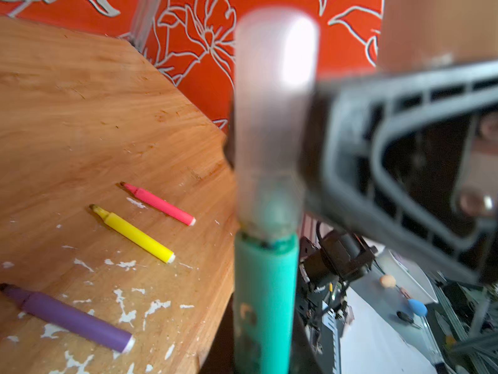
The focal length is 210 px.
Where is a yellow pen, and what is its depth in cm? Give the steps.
Pixel: (135, 234)
Opposite edges: (90, 206), (173, 260)
Apparent span = sqrt((173 - 90)^2 + (260 - 206)^2) = 99 px
Physical span ≈ 12.2 cm
Depth = focal length * physical span / apparent span = 210 * 12.2 / 99 = 25.9 cm
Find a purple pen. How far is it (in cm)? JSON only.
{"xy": [66, 318], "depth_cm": 19.2}
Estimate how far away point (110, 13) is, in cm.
57.0
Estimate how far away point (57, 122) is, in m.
0.32
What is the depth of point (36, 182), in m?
0.25
